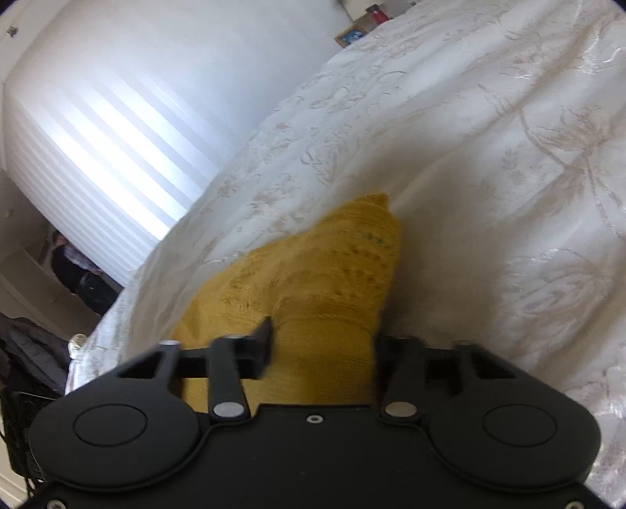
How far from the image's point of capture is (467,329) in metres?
0.098

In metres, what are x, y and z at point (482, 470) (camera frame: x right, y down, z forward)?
(0.029, 0.037, 0.035)

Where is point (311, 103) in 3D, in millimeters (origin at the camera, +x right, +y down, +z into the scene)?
(-8, -283, 482)

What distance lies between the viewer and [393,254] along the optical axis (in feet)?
0.398

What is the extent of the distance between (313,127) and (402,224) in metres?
0.297

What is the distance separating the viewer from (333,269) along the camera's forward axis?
11.5 centimetres

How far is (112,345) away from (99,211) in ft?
3.371

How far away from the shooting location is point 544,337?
0.072m

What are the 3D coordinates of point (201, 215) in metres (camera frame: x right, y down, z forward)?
(-0.230, -0.084, 0.551)

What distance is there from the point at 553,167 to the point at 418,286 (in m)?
0.090

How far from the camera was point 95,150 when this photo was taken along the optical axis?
1.021 m

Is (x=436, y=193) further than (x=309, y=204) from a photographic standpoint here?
No

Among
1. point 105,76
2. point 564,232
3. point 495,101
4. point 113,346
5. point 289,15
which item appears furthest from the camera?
point 289,15

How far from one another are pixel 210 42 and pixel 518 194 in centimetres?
145.0

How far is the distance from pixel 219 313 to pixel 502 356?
0.545 feet

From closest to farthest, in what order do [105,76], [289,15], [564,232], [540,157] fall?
[564,232]
[540,157]
[105,76]
[289,15]

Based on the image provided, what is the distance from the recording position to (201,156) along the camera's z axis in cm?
120.8

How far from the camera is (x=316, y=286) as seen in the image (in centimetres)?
11.2

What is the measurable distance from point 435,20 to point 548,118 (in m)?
0.461

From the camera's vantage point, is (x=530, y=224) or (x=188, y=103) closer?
(x=530, y=224)

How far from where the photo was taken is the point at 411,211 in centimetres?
15.6

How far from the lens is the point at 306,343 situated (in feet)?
0.322

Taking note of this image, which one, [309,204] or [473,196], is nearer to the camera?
[473,196]
